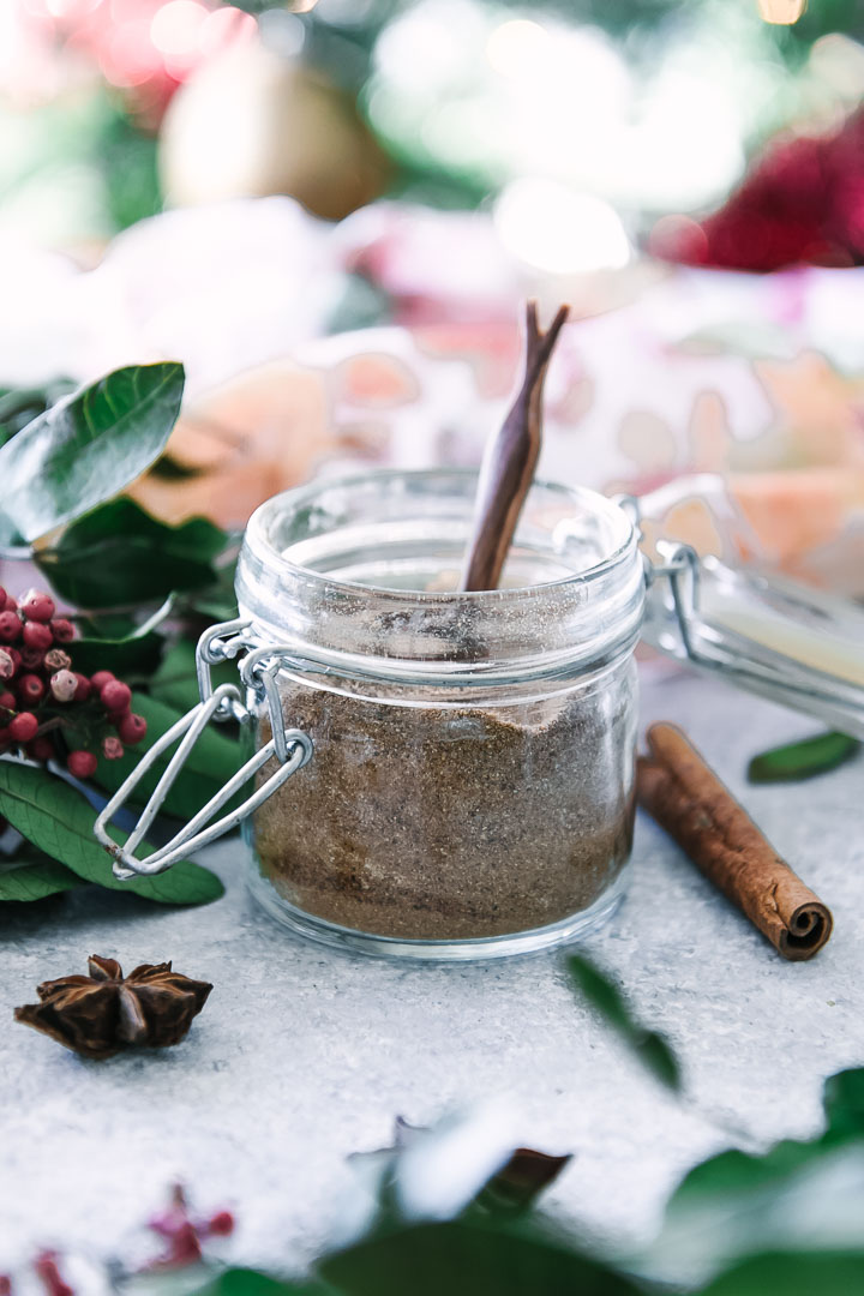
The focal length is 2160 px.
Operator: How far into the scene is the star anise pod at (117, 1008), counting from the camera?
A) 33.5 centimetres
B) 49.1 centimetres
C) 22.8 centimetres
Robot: A
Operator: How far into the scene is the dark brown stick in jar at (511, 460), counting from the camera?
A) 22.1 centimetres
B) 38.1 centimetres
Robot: B
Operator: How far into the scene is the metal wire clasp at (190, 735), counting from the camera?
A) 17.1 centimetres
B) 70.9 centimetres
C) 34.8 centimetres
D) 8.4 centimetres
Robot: C
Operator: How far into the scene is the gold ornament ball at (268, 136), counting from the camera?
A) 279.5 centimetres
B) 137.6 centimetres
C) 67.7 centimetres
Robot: C
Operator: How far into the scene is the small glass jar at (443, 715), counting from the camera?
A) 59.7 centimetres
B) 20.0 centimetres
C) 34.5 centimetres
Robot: C
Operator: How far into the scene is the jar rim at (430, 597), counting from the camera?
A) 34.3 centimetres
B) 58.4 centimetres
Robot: A
